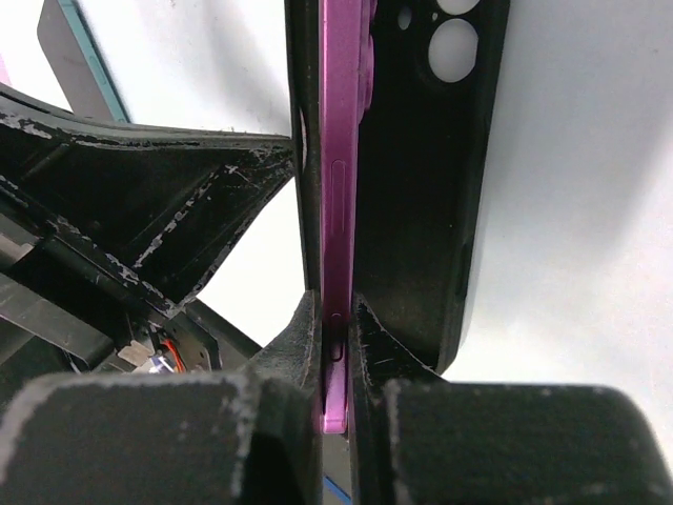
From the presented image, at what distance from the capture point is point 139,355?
0.434ft

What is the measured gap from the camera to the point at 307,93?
6.19 inches

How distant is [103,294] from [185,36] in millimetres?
142

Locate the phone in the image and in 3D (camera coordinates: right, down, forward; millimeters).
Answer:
[342,158], at (1, -19, 90)

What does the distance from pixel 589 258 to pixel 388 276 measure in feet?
0.236

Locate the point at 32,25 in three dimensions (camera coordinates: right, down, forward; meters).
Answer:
(-0.243, -0.176, 0.332)

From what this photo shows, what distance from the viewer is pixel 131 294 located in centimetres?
13.8

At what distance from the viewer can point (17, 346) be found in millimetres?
130

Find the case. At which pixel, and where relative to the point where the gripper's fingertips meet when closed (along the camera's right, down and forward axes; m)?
(431, 179), offset (0.033, -0.039, -0.013)

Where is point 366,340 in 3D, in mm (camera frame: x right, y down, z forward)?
(7, 22, 97)

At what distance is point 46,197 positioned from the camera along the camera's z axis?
0.119 m

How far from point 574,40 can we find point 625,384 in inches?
3.94

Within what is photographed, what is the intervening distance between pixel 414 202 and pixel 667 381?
0.091 metres

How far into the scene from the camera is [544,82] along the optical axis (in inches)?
4.27

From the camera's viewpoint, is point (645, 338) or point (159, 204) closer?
point (645, 338)

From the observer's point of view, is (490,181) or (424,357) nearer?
(490,181)

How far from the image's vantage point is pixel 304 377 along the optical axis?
75 millimetres

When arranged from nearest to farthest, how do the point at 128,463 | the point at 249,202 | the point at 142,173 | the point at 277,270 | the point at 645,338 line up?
the point at 128,463, the point at 645,338, the point at 142,173, the point at 249,202, the point at 277,270

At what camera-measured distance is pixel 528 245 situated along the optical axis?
12.7 centimetres
